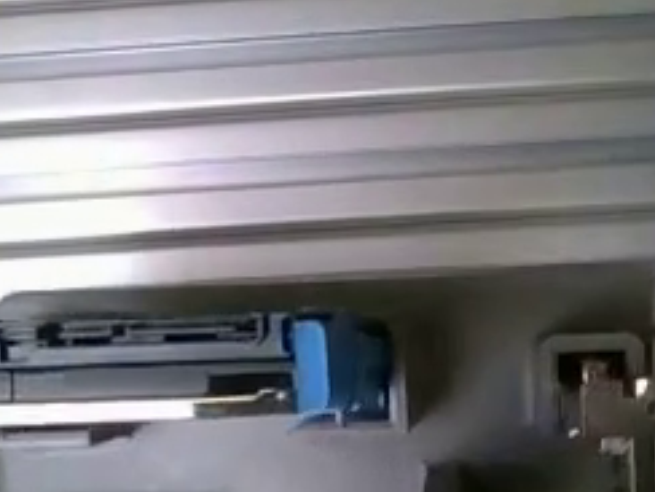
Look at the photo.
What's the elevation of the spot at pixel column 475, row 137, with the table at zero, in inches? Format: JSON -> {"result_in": 0.0}
